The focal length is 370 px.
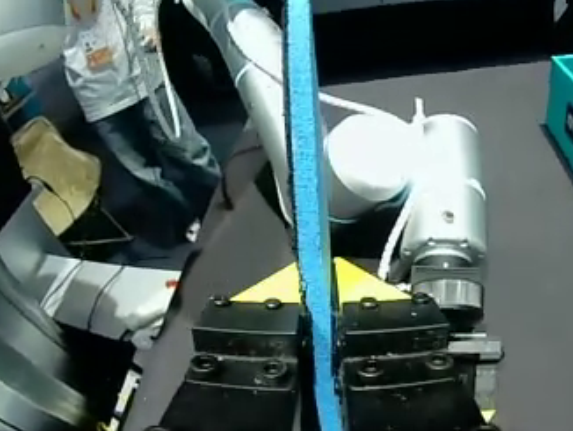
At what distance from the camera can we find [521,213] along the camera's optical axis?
0.457 metres

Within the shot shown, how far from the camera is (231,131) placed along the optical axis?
2473 millimetres

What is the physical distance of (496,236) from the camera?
0.450 meters

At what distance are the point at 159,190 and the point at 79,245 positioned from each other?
55.9 centimetres

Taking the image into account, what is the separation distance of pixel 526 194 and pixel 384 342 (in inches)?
20.38

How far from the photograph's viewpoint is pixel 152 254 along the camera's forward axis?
186.3 centimetres

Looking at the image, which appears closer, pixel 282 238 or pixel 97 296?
pixel 282 238

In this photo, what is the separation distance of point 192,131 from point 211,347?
1.673m

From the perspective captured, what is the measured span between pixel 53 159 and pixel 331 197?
1.939 metres

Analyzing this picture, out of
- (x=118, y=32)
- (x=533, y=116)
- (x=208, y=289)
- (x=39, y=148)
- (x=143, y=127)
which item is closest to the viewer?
(x=208, y=289)

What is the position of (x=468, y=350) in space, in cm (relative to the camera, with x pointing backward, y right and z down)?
(-30.7, 16.3, 13.7)

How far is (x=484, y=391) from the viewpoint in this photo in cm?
28.8

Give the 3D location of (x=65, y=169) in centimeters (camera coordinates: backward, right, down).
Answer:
(-176.7, -119.9, -17.9)

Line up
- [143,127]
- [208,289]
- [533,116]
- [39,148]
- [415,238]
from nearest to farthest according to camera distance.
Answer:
[415,238] → [208,289] → [533,116] → [143,127] → [39,148]

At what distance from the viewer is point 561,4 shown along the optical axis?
179.1cm

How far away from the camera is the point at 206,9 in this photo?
0.499 meters

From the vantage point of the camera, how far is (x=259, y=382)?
0.077m

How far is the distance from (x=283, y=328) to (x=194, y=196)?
179.3 cm

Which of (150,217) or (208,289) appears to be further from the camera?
(150,217)

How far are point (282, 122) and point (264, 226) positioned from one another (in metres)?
0.194

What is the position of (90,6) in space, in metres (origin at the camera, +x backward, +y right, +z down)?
(-1.101, -0.767, -0.727)

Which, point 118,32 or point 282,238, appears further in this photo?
point 118,32

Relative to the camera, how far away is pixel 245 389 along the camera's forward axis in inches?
2.97
